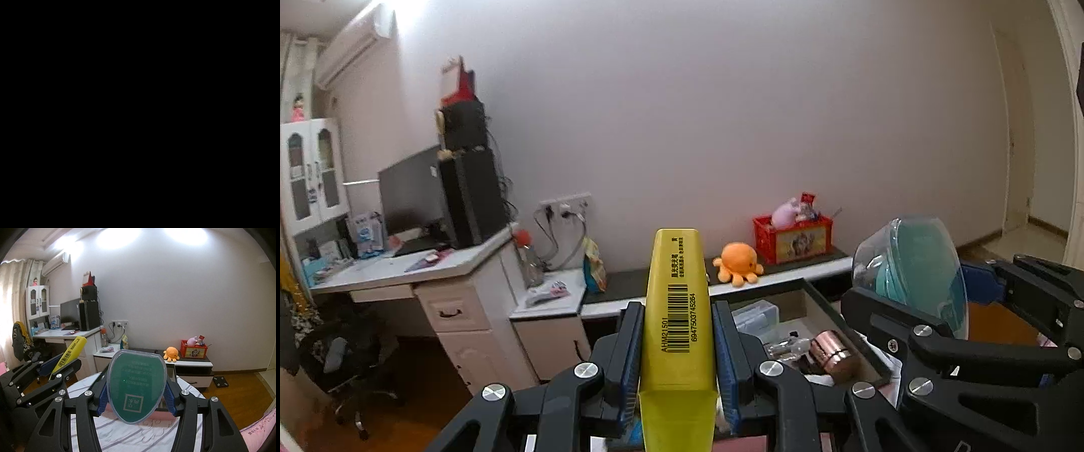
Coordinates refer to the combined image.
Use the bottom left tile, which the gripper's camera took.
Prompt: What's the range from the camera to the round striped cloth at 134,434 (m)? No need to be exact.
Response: Around 0.20 m

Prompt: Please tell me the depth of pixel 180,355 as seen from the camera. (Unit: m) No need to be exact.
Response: Around 1.27 m

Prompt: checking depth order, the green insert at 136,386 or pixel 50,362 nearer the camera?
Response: The green insert at 136,386

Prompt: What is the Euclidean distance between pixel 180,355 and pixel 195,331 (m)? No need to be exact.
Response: Around 0.39 m

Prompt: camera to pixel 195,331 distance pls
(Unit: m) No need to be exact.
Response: Around 1.27 m

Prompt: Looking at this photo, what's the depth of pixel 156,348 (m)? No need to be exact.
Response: Around 1.47 m

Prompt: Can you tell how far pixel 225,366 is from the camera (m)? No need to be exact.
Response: Around 1.31 m

